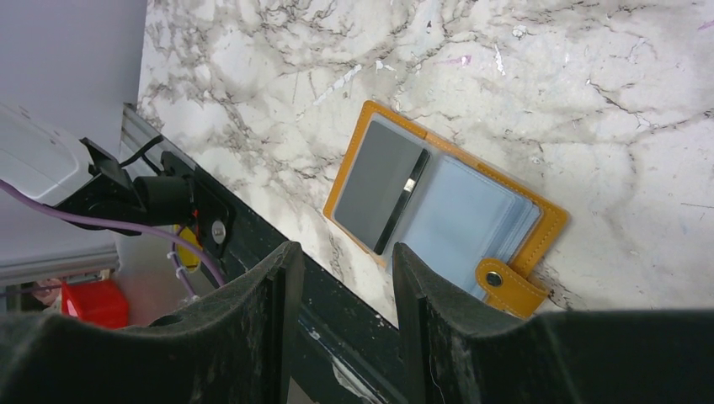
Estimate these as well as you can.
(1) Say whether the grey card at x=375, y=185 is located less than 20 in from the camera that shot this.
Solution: Yes
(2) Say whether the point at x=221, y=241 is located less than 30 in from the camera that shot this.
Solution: Yes
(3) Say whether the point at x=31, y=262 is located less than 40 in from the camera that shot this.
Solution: Yes
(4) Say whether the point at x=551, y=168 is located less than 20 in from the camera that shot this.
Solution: Yes
